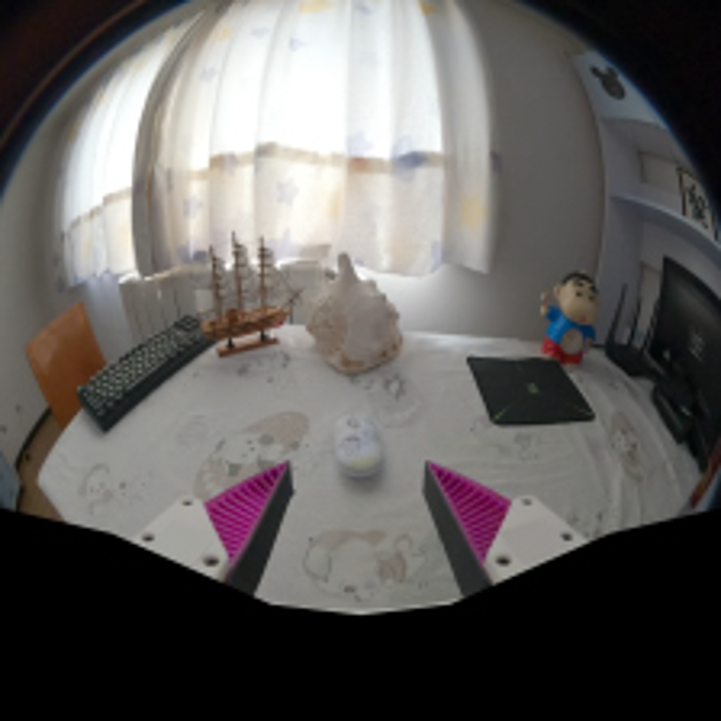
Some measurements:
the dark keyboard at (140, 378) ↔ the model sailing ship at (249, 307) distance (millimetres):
256
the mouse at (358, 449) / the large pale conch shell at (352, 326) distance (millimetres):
229
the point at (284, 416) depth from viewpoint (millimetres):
396
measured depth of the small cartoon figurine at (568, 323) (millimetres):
506
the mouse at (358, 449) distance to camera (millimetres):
319
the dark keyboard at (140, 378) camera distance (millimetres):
375
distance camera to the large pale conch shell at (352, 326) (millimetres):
482
